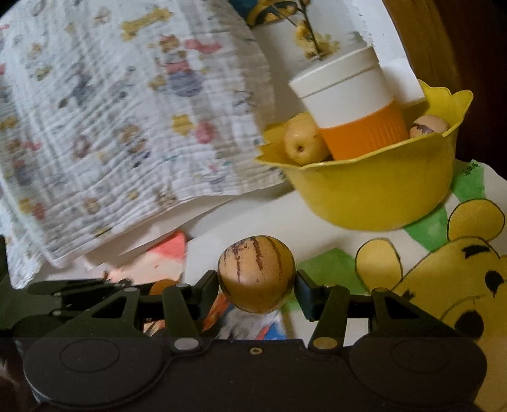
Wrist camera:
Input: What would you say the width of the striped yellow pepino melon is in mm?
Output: 45 mm.
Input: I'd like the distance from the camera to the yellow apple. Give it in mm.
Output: 224 mm.
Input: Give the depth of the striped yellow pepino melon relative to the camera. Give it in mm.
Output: 125 mm.
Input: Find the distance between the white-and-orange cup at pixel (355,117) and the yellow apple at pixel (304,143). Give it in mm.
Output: 71 mm.
